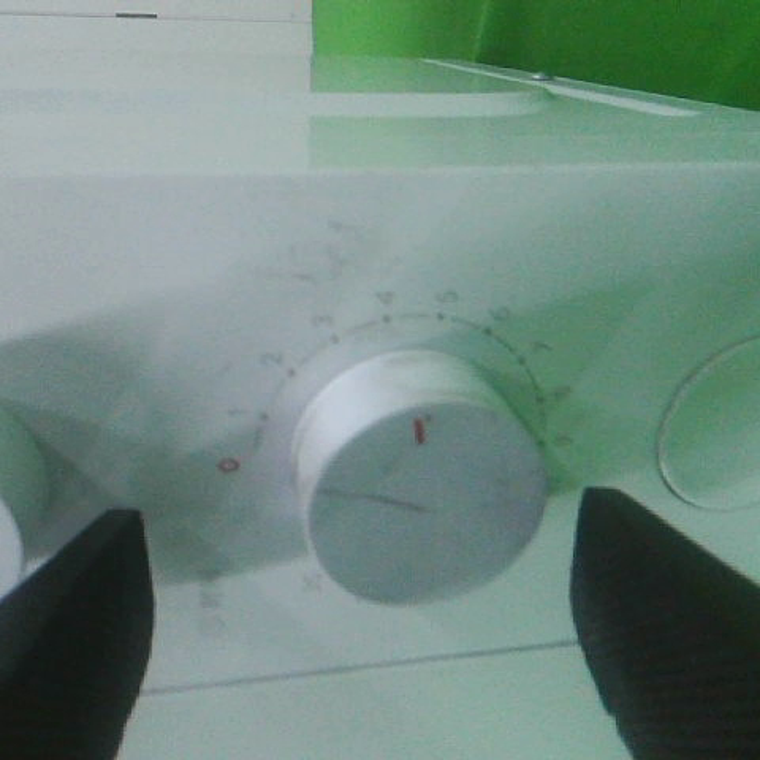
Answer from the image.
Input: If the round button at pixel [752, 418] were moved halfway toward the white dial, would it then be right of the white dial in the camera's view?
Output: Yes
Input: From the camera's viewpoint, should the white dial be moved left or right to close the sideways gap to the round button at pixel [752, 418]?
Output: Right
